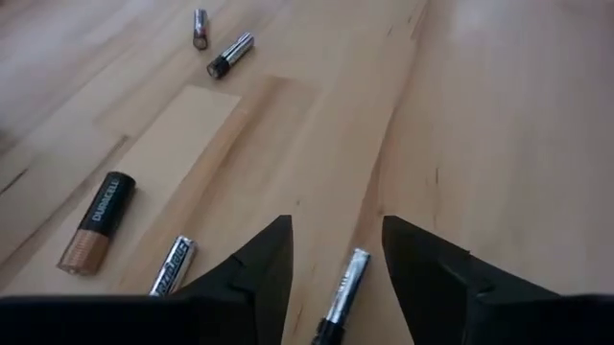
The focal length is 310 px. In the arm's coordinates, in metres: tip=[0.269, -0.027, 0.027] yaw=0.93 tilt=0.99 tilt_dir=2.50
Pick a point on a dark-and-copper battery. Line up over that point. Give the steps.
Dark-and-copper battery: pixel (83, 254)
Going straight down, the gripper lands at: (332, 263)
Offset right in the picture: about -0.108 m
Offset up in the picture: about 0.002 m
Picture right, in the arm's axes = (cos(yaw), sin(yaw)) = (cos(0.93), sin(0.93)) = (0.598, 0.802)
Picture up, in the arm's axes = (-sin(yaw), cos(yaw)) = (-0.802, 0.598)
Move = offset right * picture right + offset up * picture up = -0.108 * (0.598, 0.802) + 0.002 * (-0.802, 0.598) = (-0.066, -0.085) m
Goal = tip + move = (0.269, -0.027) + (-0.066, -0.085) = (0.203, -0.112) m
Distance to move = sqrt((-0.066)^2 + (-0.085)^2) = 0.108 m
Already lined up (within 0.02 m)? 0.108 >= 0.02, so no
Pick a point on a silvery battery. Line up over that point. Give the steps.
Silvery battery: pixel (179, 257)
Going straight down, the gripper lands at: (332, 263)
Offset right in the picture: about -0.066 m
Offset up in the picture: about 0.002 m
Picture right, in the arm's axes = (cos(yaw), sin(yaw)) = (cos(0.93), sin(0.93)) = (0.598, 0.802)
Picture up, in the arm's axes = (-sin(yaw), cos(yaw)) = (-0.802, 0.598)
Move = offset right * picture right + offset up * picture up = -0.066 * (0.598, 0.802) + 0.002 * (-0.802, 0.598) = (-0.041, -0.052) m
Goal = tip + move = (0.269, -0.027) + (-0.041, -0.052) = (0.228, -0.079) m
Distance to move = sqrt((-0.041)^2 + (-0.052)^2) = 0.066 m
Already lined up (within 0.02 m)? 0.066 >= 0.02, so no
